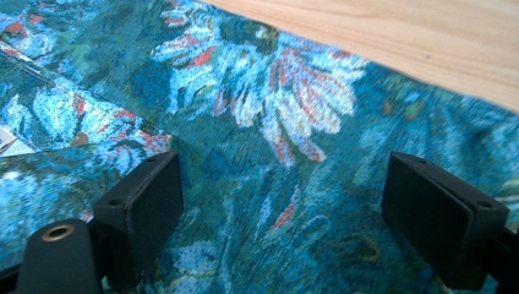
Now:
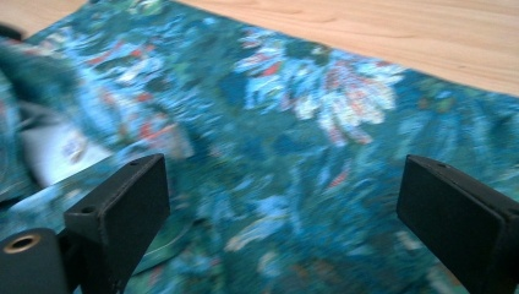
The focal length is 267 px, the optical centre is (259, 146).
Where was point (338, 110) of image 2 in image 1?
[285, 115]
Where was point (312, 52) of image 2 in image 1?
[255, 35]
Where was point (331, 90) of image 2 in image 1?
[277, 87]
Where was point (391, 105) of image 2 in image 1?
[349, 110]
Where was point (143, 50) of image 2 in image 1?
[26, 24]
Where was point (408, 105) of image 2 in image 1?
[369, 110]
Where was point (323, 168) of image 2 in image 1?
[265, 199]
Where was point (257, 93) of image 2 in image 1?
[183, 91]
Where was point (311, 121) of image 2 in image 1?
[251, 131]
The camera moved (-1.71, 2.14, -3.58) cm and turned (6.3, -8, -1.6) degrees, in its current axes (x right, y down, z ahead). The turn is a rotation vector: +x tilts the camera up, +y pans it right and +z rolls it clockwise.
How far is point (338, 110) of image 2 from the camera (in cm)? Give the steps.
Same point in image 1: (285, 115)
Lens distortion: small
With the camera's turn undone = (285, 115) rotated by (-6.3, 8, 1.6) degrees = (324, 145)
Disparity in y = 145 − 110 = 35 px
Pixels from centre = 145 − 146 = -1 px
Depth = (focal length × move down − pixels from centre × move ahead) ÷ disparity = (267 × 2.14 − (-1) × (-3.58)) ÷ 35 = (571.38 − 3.58) ÷ 35 = 567.8 ÷ 35 = 16.2 cm
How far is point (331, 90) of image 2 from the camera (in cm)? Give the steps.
Same point in image 1: (277, 87)
Lens distortion: small
With the camera's turn undone = (277, 87) rotated by (-6.3, 8, 1.6) degrees = (316, 117)
Disparity in y = 117 − 90 = 27 px
Pixels from centre = 117 − 146 = -29 px
Depth = (focal length × move down − pixels from centre × move ahead) ÷ disparity = (267 × 2.14 − (-29) × (-3.58)) ÷ 27 = (571.38 − 103.82) ÷ 27 = 467.56 ÷ 27 = 17.3 cm
